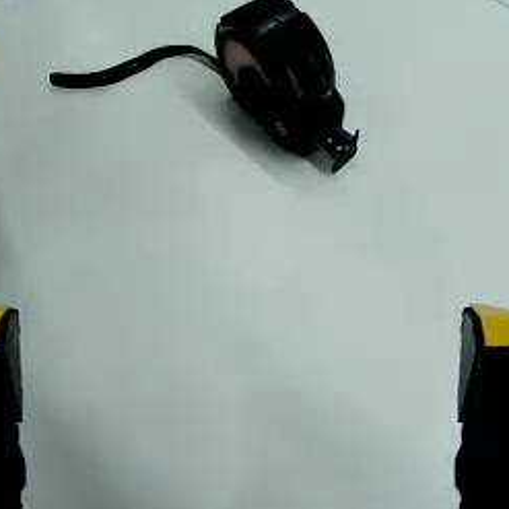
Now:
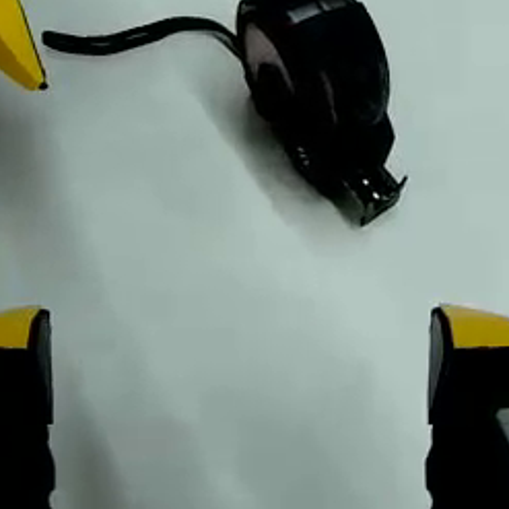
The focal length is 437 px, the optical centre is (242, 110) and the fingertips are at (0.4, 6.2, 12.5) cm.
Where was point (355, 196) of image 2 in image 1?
[324, 151]
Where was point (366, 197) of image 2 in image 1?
[332, 150]
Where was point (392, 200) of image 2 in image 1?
[352, 150]
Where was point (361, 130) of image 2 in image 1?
[320, 101]
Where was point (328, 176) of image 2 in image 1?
[303, 139]
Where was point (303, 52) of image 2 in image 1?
[271, 53]
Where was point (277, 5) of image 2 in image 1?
[247, 23]
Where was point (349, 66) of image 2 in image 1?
[304, 57]
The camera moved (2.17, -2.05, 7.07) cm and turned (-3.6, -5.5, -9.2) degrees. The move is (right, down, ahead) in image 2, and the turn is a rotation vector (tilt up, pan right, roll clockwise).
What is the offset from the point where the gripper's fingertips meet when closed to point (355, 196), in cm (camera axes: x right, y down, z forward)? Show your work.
In image 1: (324, 151)
Lens distortion: small
With the camera's turn undone = (324, 151) rotated by (3.6, 5.5, 9.2) degrees = (362, 140)
Disparity in y = 140 - 196 = -56 px
Pixels from centre = 140 - 110 = 30 px
Depth = (focal length * move down - pixels from centre * move ahead) / disparity = (437 * (-2.05) - 30 * 7.07) / (-56) = (-895.85 - 212.1) / (-56) = -1107.95 / (-56) = 19.8 cm
Right of the camera: about 5.3 cm
Down from the camera: about 4.1 cm
From the fingertips = (right, down, depth) - fingertips = (5.3, 4.1, 19.8) - (0.4, 6.2, 12.5) = (4.9, -2.1, 7.3) cm
Between the fingers? no
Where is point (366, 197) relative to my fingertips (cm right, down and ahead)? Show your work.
In image 1: (332, 150)
Lens distortion: small
With the camera's turn undone = (332, 150) rotated by (3.6, 5.5, 9.2) degrees = (370, 141)
Disparity in y = 141 - 197 = -56 px
Pixels from centre = 141 - 110 = 31 px
Depth = (focal length * move down - pixels from centre * move ahead) / disparity = (437 * (-2.05) - 31 * 7.07) / (-56) = (-895.85 - 219.17) / (-56) = -1115.02 / (-56) = 19.9 cm
Right of the camera: about 5.9 cm
Down from the camera: about 4.2 cm
From the fingertips = (right, down, depth) - fingertips = (5.9, 4.2, 19.9) - (0.4, 6.2, 12.5) = (5.5, -2.0, 7.4) cm
Between the fingers? no
